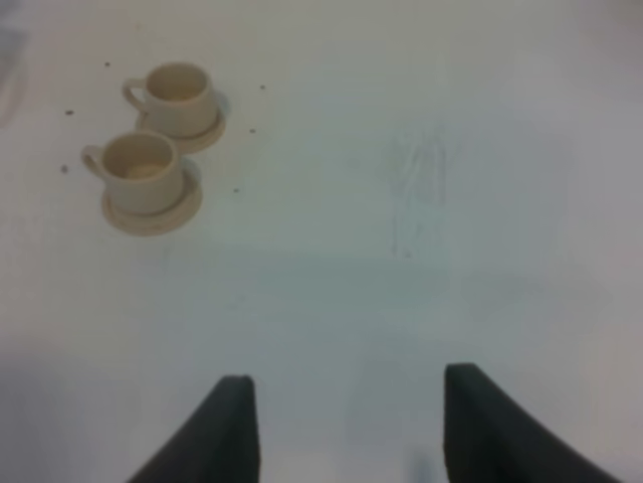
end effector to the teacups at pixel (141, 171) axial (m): 0.357
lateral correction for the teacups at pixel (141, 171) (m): 0.130 to the left
